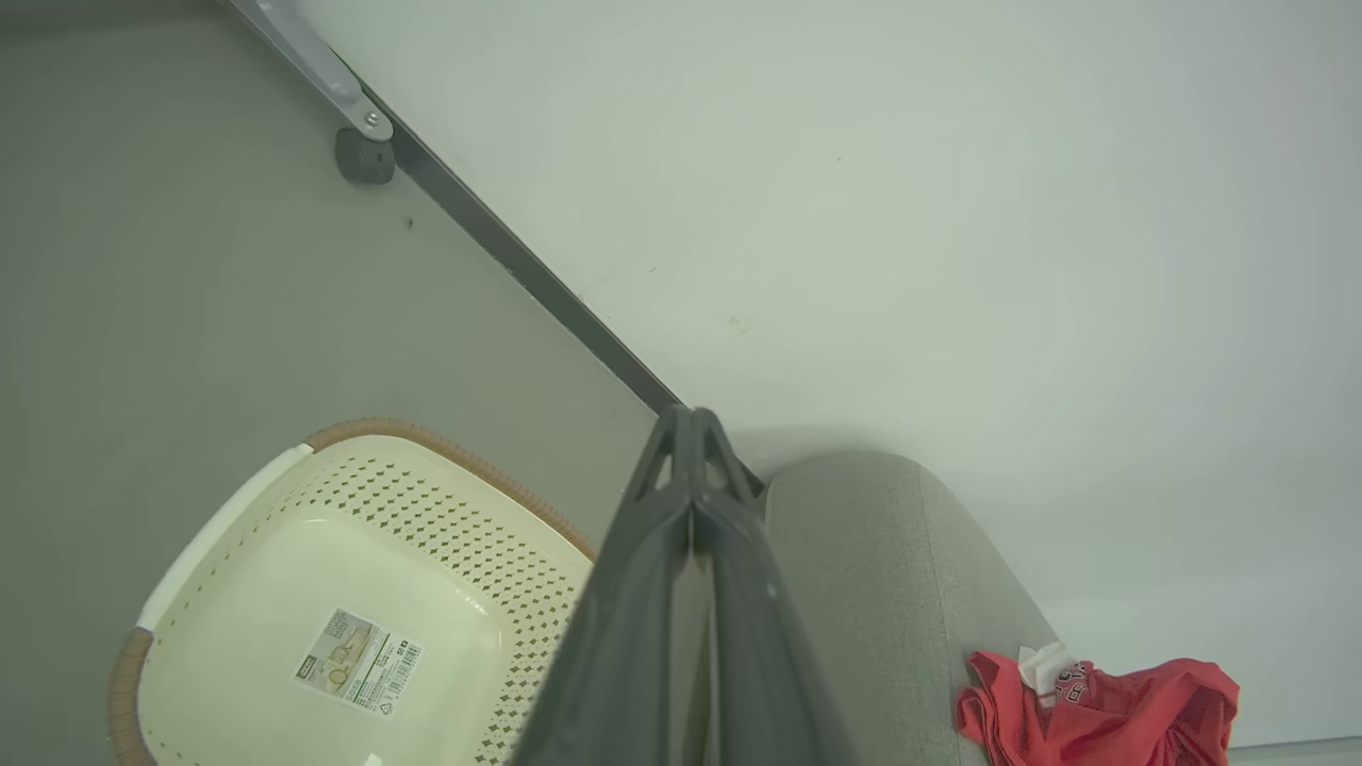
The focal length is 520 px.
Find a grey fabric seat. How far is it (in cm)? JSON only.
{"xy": [910, 597], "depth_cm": 56.3}
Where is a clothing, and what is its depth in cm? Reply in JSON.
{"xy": [1142, 719], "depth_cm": 44.9}
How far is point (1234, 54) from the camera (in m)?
0.40
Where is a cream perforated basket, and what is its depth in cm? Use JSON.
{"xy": [380, 554], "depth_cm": 45.9}
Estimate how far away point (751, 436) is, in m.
0.82
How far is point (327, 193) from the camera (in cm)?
54.1
